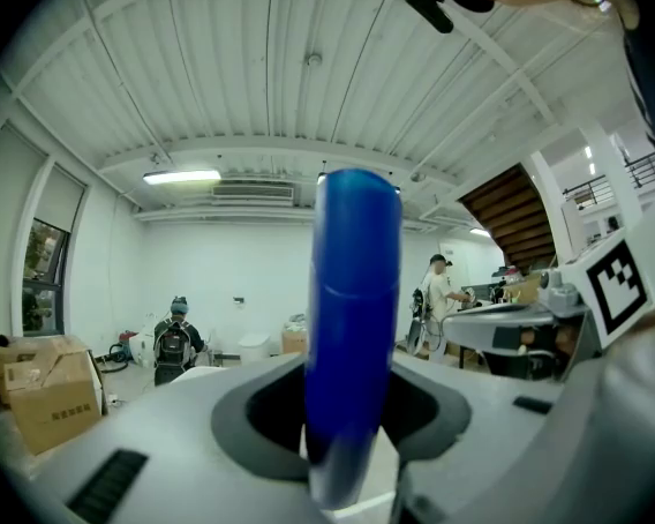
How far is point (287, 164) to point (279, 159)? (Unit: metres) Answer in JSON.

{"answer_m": 0.14}

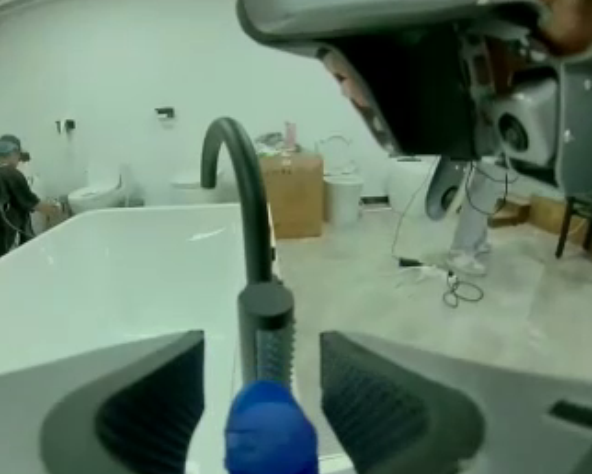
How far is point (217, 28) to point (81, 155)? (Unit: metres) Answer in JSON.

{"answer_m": 1.89}

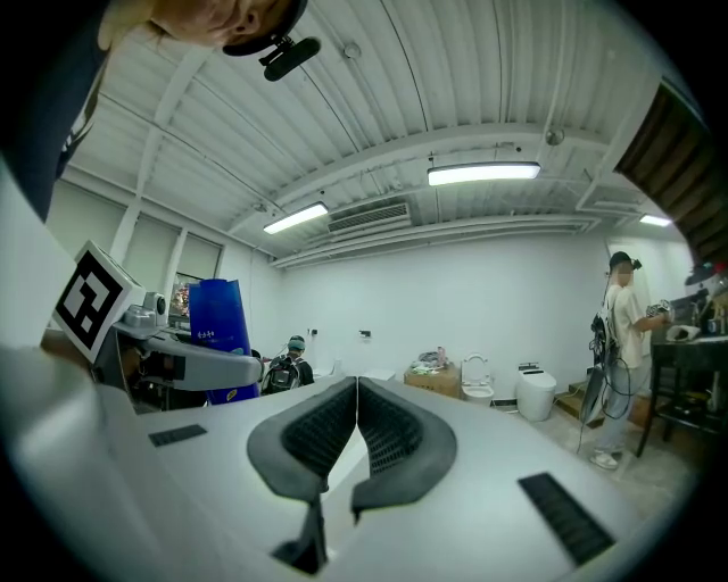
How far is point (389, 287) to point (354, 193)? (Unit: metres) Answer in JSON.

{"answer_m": 1.51}

